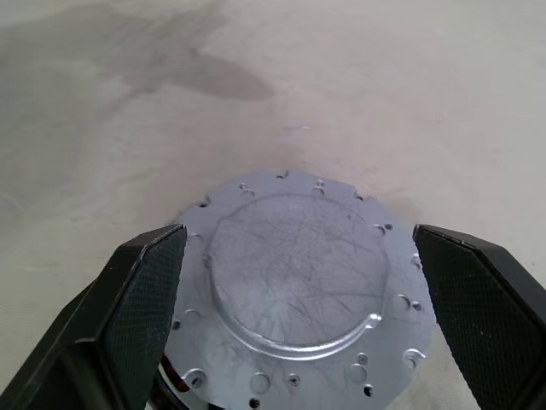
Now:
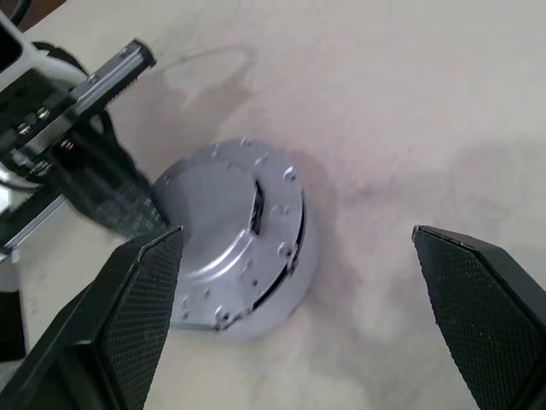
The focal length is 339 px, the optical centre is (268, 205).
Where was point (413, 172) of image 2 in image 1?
hidden
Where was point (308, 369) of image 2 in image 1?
out of view
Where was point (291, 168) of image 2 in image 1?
moved
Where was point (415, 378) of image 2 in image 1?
out of view
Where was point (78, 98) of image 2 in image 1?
moved
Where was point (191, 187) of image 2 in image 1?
moved
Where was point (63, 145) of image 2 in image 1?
moved
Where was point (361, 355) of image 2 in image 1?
out of view
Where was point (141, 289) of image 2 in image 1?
on the gripper
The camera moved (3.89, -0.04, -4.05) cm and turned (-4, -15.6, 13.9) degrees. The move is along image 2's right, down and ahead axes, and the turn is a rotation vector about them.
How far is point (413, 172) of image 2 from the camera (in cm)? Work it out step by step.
Match in image 1: hidden, so can't triangulate
Depth ~ 16.4 cm
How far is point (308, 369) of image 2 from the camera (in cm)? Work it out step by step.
Match in image 1: out of view, so can't triangulate
Depth ~ 14.0 cm
